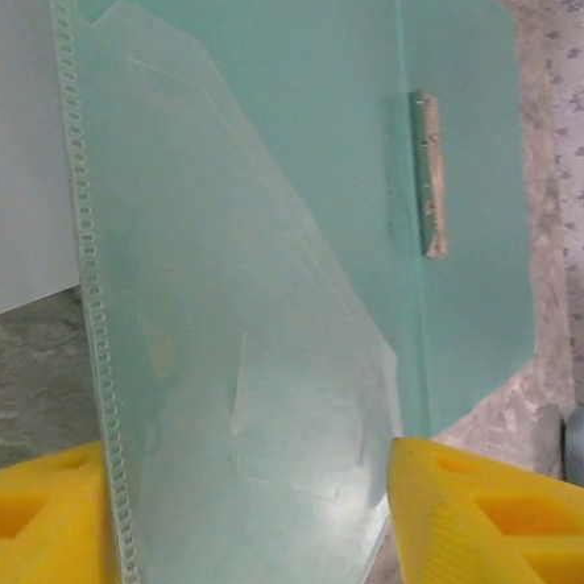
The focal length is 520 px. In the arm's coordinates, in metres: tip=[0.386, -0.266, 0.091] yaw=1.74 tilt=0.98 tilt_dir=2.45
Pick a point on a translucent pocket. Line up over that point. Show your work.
Translucent pocket: pixel (223, 352)
Spot straight below the gripper: (65, 423)
Error right in the image ≈ 0.052 m
Error up in the image ≈ 0.019 m
Image right, in the arm's axes = (cos(yaw), sin(yaw)) = (cos(1.74), sin(1.74)) = (-0.168, 0.986)
Image up, in the arm's axes = (-sin(yaw), cos(yaw)) = (-0.986, -0.168)
Move = error right * image right + error up * image up = 0.052 * (-0.168, 0.986) + 0.019 * (-0.986, -0.168) = (-0.027, 0.048) m
New position = tip + move = (0.386, -0.266) + (-0.027, 0.048) = (0.359, -0.218) m
Distance to move = sqrt((-0.027)^2 + 0.048^2) = 0.055 m
Lined up before moving (within 0.02 m)? 0.055 >= 0.02, so no
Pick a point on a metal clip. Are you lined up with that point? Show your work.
Metal clip: pixel (429, 173)
Spot straight below the gripper: (65, 423)
Error right in the image ≈ 0.215 m
Error up in the image ≈ 0.118 m
Image right, in the arm's axes = (cos(yaw), sin(yaw)) = (cos(1.74), sin(1.74)) = (-0.168, 0.986)
Image up, in the arm's axes = (-sin(yaw), cos(yaw)) = (-0.986, -0.168)
Move = error right * image right + error up * image up = 0.215 * (-0.168, 0.986) + 0.118 * (-0.986, -0.168) = (-0.152, 0.192) m
New position = tip + move = (0.386, -0.266) + (-0.152, 0.192) = (0.234, -0.074) m
Distance to move = sqrt((-0.152)^2 + 0.192^2) = 0.245 m
Lined up (within 0.02 m)? 0.245 >= 0.02, so no
